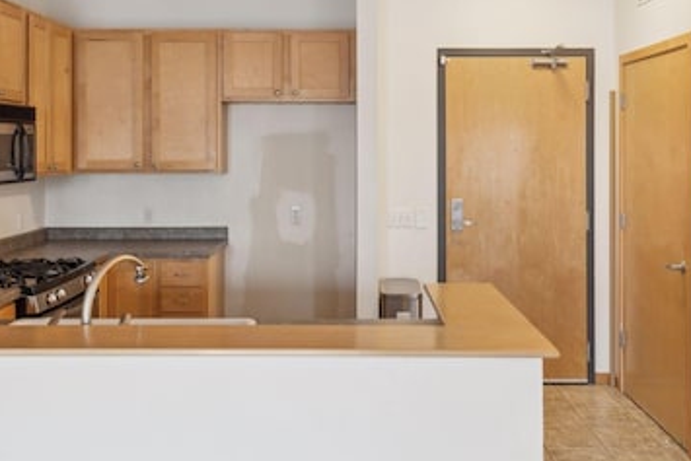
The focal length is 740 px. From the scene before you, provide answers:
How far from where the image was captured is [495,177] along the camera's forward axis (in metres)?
4.71

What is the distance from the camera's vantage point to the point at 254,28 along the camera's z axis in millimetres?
4801

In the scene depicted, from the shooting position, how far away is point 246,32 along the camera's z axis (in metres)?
4.56

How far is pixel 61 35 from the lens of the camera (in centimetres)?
438

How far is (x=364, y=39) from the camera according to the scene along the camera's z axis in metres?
4.14

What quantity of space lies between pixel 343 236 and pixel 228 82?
1278mm

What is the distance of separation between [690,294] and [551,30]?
186cm

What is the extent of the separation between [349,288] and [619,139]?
199 cm

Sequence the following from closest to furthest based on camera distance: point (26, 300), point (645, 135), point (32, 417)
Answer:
point (32, 417) < point (26, 300) < point (645, 135)

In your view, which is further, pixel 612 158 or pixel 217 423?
pixel 612 158

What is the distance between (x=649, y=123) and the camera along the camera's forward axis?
4.18 meters

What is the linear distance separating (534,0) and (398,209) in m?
1.58

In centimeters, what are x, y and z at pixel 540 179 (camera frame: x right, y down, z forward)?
(124, -33, 472)

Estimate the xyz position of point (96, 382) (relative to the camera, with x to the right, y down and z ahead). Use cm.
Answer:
(-62, 38, 189)

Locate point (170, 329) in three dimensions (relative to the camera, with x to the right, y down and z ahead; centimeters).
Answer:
(-49, 27, 210)

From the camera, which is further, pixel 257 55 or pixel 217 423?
pixel 257 55

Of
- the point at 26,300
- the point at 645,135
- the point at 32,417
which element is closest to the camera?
the point at 32,417

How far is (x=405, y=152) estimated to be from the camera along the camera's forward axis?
15.4 feet

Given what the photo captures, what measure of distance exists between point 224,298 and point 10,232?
4.61 ft

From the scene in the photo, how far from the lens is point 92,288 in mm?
2090

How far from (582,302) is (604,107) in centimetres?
125

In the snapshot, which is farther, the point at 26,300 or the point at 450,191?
the point at 450,191

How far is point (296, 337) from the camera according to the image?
2.00 m
